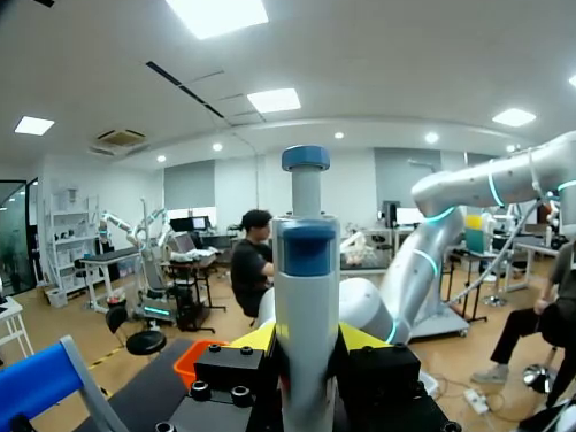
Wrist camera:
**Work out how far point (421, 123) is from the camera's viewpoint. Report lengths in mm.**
3342 mm

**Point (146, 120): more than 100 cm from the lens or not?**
Yes

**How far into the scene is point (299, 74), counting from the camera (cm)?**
232.3 cm

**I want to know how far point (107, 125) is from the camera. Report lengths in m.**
2.670 m

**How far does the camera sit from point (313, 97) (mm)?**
2922 mm

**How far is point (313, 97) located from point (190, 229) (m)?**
4.133 m

